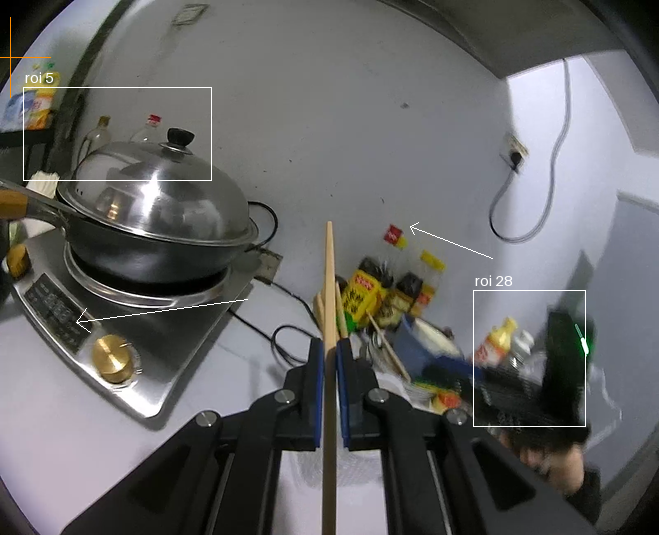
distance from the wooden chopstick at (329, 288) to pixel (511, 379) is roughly 21.5 cm
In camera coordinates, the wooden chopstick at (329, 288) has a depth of 16.0 cm.
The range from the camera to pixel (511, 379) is 19.4 cm.
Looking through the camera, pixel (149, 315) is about 22.9 cm away.
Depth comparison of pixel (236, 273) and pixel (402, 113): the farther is pixel (402, 113).
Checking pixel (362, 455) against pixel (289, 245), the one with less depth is pixel (362, 455).
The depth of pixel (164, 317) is 24.0 cm.
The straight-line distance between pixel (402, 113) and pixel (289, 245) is 42.2 cm.
